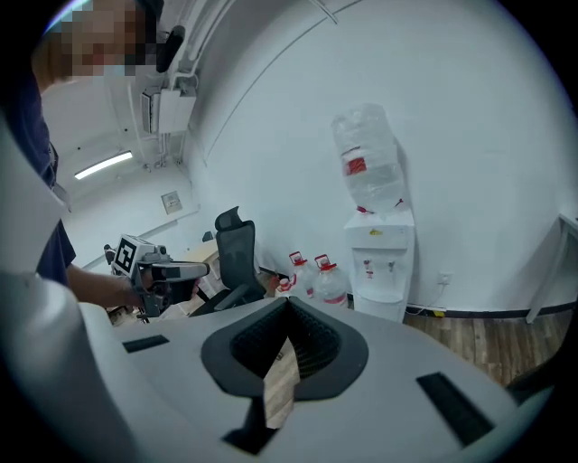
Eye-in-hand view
**If you measured from the camera, how much farther would the surface at column 294, row 149 be than the surface at column 388, row 193? In centimetres, please.**
44.3

**I'd like to know the distance between the surface at column 264, row 154 and the surface at column 382, row 287. In centimetres, please.**
131.1

**Is the surface at column 214, row 289 less than 300 cm out from the lens? Return a boolean.**
True

**Give me the direct distance from the surface at column 214, row 289 to the surface at column 388, row 193. In centimetres, please.**
148.4

**With the surface at column 264, row 154 as zero, what's the depth of the surface at column 203, row 191? In centimetres, please.**
148.2

**Which lies at the greater depth: the surface at column 175, row 144 or the surface at column 382, row 287?**
surface at column 175, row 144

